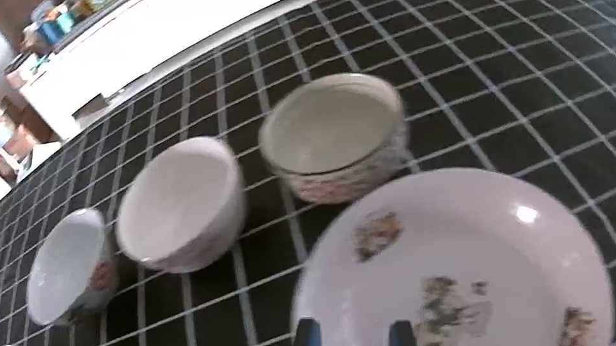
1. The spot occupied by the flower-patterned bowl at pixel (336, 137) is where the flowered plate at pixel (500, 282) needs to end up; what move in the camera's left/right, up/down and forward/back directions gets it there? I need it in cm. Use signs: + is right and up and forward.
[-10.1, 9.9, 5.5]
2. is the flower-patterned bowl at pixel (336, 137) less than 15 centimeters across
yes
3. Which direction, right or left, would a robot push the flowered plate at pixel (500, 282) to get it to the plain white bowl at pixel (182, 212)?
left
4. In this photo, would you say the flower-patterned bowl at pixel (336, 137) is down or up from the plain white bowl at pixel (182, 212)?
up
